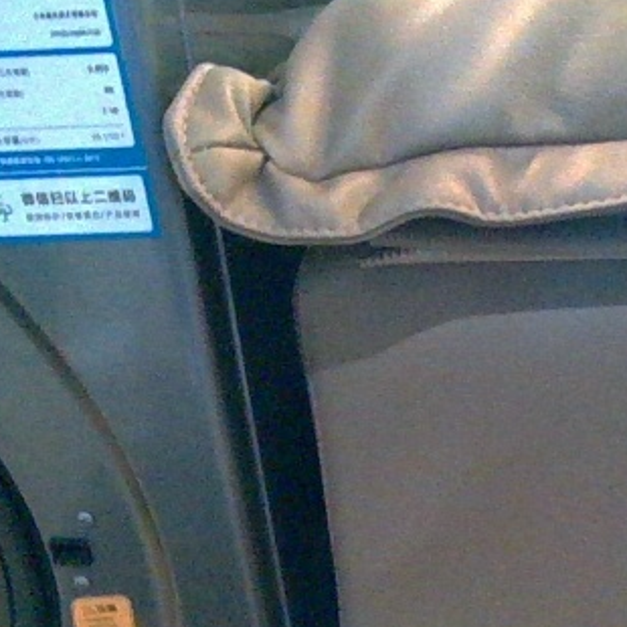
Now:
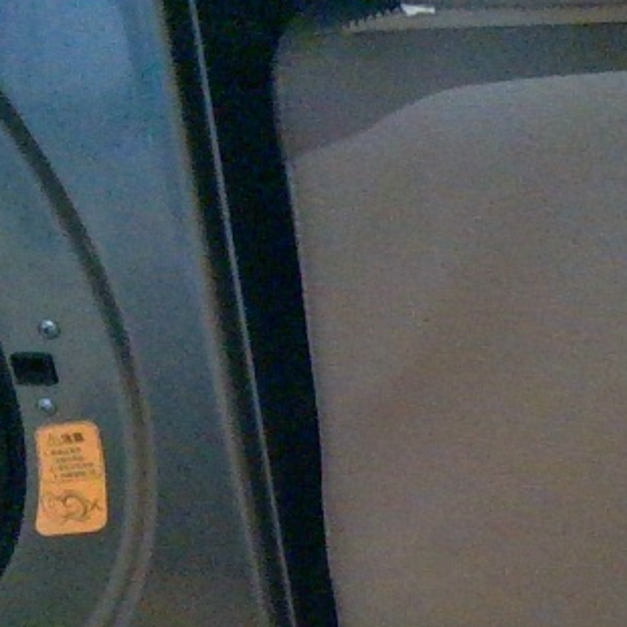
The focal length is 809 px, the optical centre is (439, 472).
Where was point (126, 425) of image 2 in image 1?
[157, 598]
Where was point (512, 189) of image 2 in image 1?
[522, 400]
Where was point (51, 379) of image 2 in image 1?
[87, 559]
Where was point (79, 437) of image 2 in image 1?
[113, 608]
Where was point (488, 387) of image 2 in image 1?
[499, 562]
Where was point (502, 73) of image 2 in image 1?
[512, 305]
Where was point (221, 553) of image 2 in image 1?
out of view
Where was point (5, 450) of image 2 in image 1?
[41, 615]
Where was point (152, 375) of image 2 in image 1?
[182, 557]
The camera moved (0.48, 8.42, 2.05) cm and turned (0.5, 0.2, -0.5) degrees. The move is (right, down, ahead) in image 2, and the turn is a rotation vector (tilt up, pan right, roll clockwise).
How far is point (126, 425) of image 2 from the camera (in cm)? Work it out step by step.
In image 1: (157, 598)
Lens distortion: small
Corrected for the turn = (157, 598) rotated by (-0.5, -0.2, 0.5) degrees = (152, 603)
Parallax in y = 603 - 425 = 178 px
Pixels from centre = 603 - 472 = 131 px
Depth = (focal length · move down - pixels from centre · move ahead) / parallax = (809 · 8.42 - 131 · 2.05) / 178 = (6811.78 - 268.55) / 178 = 6543.23 / 178 = 36.8 cm
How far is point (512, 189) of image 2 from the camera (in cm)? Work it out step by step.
In image 1: (522, 400)
Lens distortion: small
Corrected for the turn = (522, 400) rotated by (-0.5, -0.2, 0.5) degrees = (520, 408)
Parallax in y = 408 - 189 = 219 px
Pixels from centre = 408 - 472 = -64 px
Depth = (focal length · move down - pixels from centre · move ahead) / parallax = (809 · 8.42 - (-64) · 2.05) / 219 = (6811.78 - (-131.2)) / 219 = 6942.98 / 219 = 31.7 cm
